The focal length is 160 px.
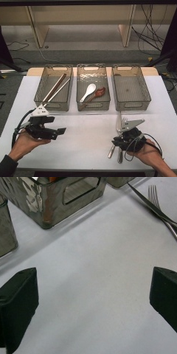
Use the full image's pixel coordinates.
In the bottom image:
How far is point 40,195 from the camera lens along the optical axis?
0.637ft

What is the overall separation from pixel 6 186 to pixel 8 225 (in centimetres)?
10.5

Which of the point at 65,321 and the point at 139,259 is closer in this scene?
the point at 65,321

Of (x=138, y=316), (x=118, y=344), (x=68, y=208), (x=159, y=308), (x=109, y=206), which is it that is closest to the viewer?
(x=159, y=308)

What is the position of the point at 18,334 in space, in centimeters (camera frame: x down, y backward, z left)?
(3.2, -7.3, 3.3)

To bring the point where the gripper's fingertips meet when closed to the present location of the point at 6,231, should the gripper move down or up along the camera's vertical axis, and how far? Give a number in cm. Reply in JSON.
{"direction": "up", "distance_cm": 4.8}

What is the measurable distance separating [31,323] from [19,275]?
0.112m

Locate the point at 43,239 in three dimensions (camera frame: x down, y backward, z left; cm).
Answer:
(-3.9, -23.8, 6.8)

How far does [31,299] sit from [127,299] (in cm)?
15.4

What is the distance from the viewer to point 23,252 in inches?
8.68

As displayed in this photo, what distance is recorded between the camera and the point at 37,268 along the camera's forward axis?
21.2 centimetres

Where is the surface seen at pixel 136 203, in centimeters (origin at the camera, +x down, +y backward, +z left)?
(-12.3, -32.2, -9.6)

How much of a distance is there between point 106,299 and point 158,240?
0.149 m

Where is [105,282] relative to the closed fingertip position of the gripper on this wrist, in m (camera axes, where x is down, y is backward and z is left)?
(0.016, -0.106, -0.019)

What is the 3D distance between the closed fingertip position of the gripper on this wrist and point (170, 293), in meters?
0.049

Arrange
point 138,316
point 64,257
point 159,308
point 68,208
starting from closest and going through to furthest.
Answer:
point 159,308
point 138,316
point 64,257
point 68,208

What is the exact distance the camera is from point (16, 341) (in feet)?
0.232

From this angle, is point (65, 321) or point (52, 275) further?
point (52, 275)

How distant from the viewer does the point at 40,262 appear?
217 mm

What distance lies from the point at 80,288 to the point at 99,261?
5.1 centimetres

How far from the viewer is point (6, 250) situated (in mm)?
205

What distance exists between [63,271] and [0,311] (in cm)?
15.6

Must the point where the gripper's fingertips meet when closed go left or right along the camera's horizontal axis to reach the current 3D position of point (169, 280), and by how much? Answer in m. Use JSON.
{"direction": "right", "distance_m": 0.037}

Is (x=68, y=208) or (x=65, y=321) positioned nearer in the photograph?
(x=65, y=321)

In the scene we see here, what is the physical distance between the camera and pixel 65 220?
0.265m

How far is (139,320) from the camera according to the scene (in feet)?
0.663

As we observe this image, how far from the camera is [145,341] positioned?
19.0cm
